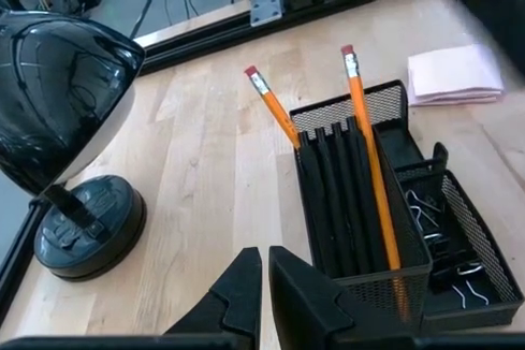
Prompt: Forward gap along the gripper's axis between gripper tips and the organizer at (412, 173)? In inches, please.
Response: approximately 7.1 in

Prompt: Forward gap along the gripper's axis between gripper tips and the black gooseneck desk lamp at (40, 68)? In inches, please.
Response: approximately 4.8 in

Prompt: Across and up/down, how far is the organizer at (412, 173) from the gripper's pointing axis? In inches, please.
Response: 5.6 in right, 1.0 in down

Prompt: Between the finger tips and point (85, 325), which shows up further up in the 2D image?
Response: the finger tips

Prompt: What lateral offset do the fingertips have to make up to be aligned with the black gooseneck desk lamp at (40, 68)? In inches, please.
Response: 4.8 in left

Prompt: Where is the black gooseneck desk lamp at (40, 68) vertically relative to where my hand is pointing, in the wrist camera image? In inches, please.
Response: 2.2 in up

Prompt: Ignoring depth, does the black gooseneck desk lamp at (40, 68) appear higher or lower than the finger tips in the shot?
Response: higher

